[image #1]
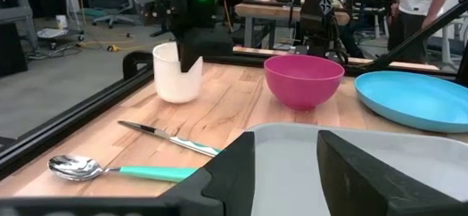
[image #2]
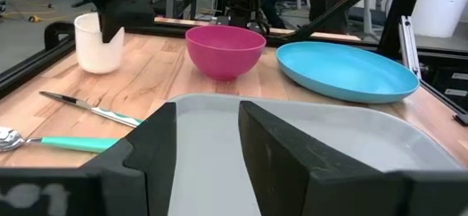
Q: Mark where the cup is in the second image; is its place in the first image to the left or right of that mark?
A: Right.
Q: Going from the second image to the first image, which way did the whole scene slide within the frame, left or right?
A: Right.
